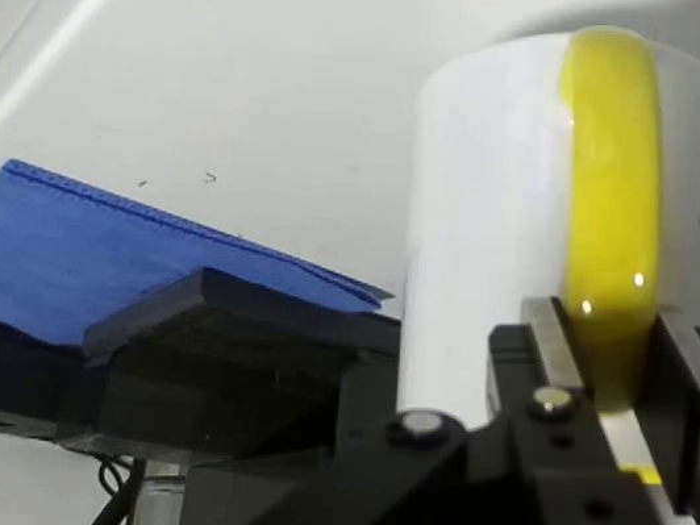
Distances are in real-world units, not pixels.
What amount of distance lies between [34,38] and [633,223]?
227 millimetres

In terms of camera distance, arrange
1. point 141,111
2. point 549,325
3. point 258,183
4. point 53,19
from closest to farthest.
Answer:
1. point 549,325
2. point 53,19
3. point 141,111
4. point 258,183

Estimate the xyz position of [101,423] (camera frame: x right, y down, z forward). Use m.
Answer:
(-0.136, 0.089, 0.514)

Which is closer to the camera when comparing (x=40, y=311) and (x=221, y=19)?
(x=221, y=19)

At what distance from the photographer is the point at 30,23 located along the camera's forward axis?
32.3cm

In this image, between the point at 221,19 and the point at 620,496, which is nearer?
the point at 620,496

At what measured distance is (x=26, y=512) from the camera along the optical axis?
109.1 cm

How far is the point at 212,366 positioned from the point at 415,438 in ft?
1.471

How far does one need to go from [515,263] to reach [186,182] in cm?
22.2

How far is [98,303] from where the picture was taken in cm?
53.7

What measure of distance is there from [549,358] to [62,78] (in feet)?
0.735

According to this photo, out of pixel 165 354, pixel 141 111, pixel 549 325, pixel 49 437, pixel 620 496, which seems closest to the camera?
pixel 620 496

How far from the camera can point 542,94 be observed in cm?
18.1

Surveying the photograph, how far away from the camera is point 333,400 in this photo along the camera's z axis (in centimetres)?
54.4

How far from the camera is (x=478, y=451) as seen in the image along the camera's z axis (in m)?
0.122

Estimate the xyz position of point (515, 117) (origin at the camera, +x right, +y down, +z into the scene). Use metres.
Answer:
(0.034, -0.030, 0.184)

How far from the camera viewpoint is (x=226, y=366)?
561mm

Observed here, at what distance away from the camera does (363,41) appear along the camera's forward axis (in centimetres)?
26.8

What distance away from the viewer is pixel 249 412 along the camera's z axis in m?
0.561

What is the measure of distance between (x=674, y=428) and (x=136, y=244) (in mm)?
339

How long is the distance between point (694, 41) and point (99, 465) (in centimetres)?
103.8

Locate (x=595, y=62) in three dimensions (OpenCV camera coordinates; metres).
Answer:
(0.046, -0.038, 0.166)

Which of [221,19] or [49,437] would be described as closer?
[221,19]
